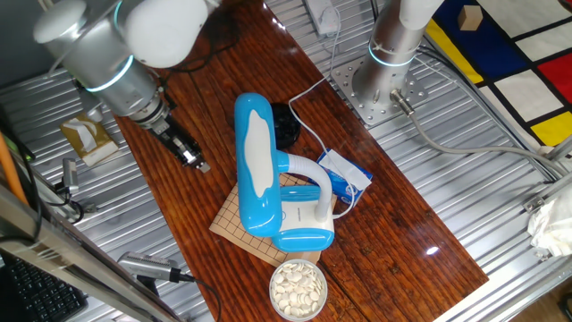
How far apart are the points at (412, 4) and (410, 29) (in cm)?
8.7
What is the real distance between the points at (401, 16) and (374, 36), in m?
0.125
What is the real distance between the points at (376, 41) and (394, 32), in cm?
7.1
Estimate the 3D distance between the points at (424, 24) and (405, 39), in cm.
5.3
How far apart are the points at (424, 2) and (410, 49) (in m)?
0.153
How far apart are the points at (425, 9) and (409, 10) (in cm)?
4.1
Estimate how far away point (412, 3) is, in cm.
88.2
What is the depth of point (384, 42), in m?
1.024
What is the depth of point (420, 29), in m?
0.974
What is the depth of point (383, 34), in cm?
101.1
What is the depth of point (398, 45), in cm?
101.0
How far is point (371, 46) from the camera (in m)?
1.091
